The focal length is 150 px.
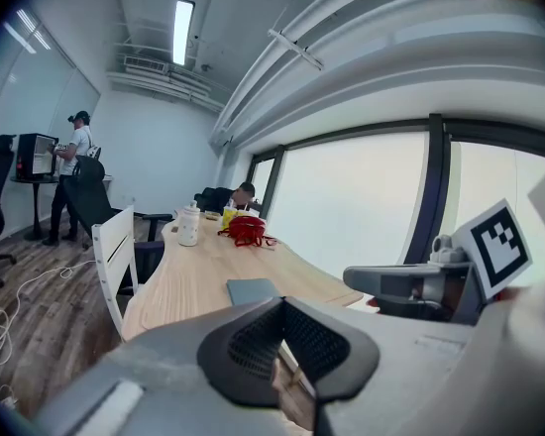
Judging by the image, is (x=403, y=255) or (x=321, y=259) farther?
(x=321, y=259)

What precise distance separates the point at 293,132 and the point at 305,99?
0.361 metres

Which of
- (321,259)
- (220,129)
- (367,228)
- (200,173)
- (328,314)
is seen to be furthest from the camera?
(200,173)

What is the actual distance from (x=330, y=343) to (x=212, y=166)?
3.667 m

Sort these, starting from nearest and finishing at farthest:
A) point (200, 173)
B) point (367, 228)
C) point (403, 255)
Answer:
point (403, 255)
point (367, 228)
point (200, 173)

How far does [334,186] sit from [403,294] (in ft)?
3.927

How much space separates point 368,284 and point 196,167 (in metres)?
3.619

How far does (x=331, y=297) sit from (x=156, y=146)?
3.816 meters

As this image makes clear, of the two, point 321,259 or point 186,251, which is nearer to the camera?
point 186,251

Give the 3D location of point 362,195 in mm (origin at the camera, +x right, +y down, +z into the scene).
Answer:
(637, -161, 957)

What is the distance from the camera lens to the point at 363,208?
93.5 centimetres

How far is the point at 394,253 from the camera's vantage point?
0.705 m

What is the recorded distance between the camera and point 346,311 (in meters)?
0.076

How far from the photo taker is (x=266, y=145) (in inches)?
79.37

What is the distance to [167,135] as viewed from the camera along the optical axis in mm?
2606

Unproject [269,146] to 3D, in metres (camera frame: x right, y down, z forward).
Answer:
(-0.054, -1.032, 2.022)

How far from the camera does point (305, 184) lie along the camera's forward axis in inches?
58.74

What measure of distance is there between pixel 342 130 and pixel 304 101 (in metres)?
0.434

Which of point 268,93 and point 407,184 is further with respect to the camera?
point 268,93

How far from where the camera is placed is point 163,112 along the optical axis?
242.9 centimetres

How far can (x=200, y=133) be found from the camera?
2.935m

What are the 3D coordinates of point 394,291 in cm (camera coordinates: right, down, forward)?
(11.5, 7.0, 10.7)

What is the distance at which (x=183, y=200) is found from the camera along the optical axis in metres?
3.036
